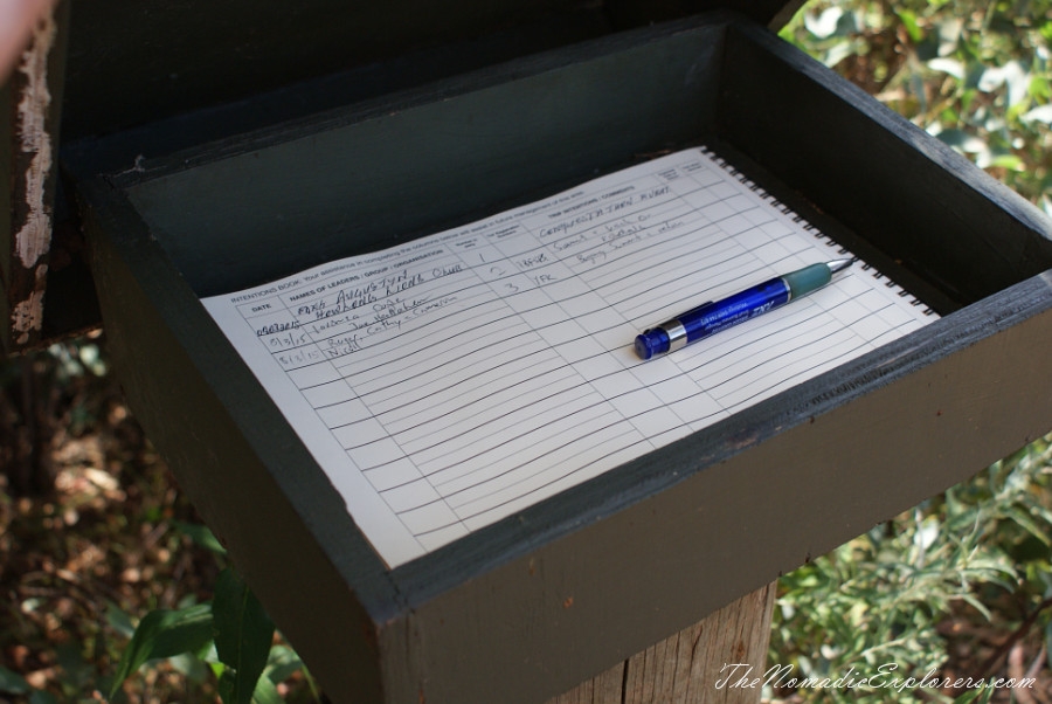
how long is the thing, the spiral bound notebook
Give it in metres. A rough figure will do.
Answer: around 0.29 m
